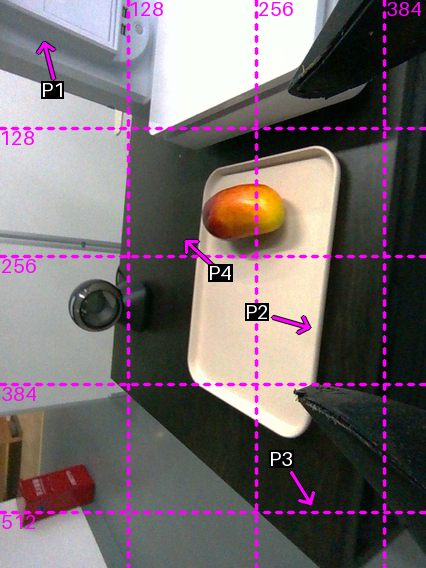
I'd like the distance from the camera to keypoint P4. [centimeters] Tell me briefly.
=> About 56.8 centimetres.
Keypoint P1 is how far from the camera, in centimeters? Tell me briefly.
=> Close to 46.4 centimetres.
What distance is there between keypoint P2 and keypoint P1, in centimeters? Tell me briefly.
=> Approximately 49.1 centimetres.
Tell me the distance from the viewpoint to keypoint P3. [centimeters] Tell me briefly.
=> It's about 36.2 centimetres away.
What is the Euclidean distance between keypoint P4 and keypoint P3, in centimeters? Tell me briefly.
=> My estimate is 38.2 centimetres.
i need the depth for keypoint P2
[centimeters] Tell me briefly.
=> Depth: 36.9 centimetres.
